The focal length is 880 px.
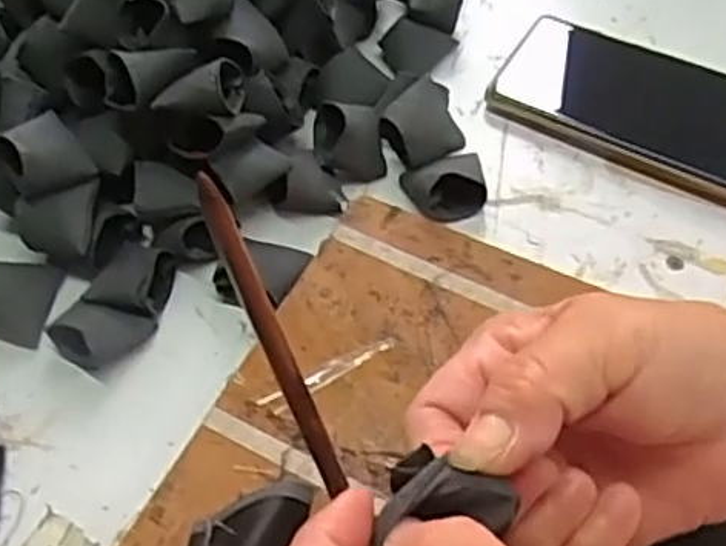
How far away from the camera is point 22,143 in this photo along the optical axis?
0.417 m

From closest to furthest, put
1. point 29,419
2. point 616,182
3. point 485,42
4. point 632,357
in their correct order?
point 632,357 < point 29,419 < point 616,182 < point 485,42

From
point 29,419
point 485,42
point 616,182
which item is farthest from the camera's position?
point 485,42

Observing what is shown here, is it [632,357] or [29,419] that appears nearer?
[632,357]

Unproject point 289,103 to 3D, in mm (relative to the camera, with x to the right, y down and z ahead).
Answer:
(-39, -90, 461)

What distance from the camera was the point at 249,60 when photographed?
43.5 cm

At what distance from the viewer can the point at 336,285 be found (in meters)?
0.417

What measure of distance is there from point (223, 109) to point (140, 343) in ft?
0.386

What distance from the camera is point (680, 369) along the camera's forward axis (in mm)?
230

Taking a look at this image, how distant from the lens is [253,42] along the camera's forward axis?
1.452ft

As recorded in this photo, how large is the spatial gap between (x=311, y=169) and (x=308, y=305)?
0.253 ft

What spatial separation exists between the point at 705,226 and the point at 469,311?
0.420 feet

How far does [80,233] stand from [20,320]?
0.171 feet

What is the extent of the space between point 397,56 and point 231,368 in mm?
213

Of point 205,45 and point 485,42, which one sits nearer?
point 205,45

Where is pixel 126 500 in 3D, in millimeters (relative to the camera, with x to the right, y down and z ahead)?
(-101, 96, 383)

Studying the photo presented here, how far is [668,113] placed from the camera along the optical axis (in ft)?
1.596

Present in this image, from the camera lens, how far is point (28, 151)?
41.6cm

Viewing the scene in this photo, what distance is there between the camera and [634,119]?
49.6 centimetres

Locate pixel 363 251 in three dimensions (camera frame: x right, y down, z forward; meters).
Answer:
(0.000, -0.011, 0.427)

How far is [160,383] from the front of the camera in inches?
16.23

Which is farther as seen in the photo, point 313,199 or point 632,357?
point 313,199

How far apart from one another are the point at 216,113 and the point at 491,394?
0.240 m
